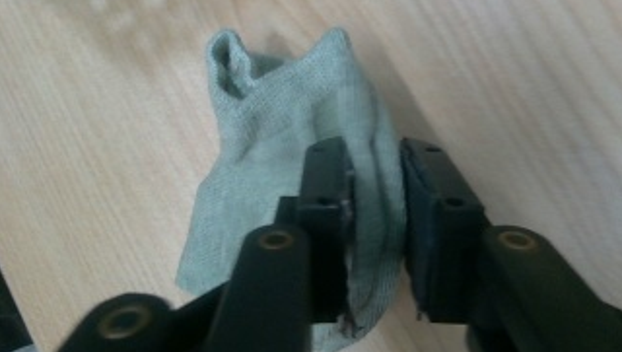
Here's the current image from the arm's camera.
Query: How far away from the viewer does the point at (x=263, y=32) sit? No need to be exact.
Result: roughly 14 centimeters
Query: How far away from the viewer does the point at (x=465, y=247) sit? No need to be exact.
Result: roughly 8 centimeters
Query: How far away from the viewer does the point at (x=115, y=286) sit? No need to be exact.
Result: roughly 15 centimeters
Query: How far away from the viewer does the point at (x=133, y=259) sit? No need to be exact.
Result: roughly 15 centimeters
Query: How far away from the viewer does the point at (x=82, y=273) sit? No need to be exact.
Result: roughly 15 centimeters
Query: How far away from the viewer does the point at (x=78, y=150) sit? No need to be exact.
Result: roughly 15 centimeters
